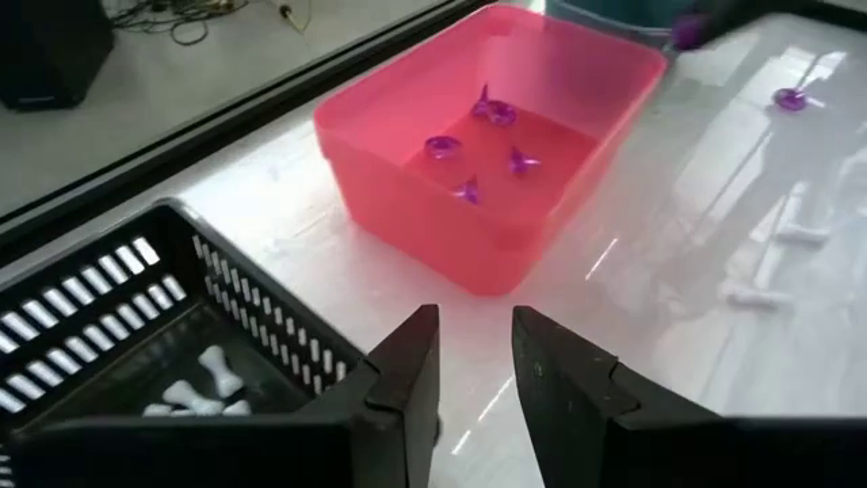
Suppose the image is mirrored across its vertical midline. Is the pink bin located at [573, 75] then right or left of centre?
Left
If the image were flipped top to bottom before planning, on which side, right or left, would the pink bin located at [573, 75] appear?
Right
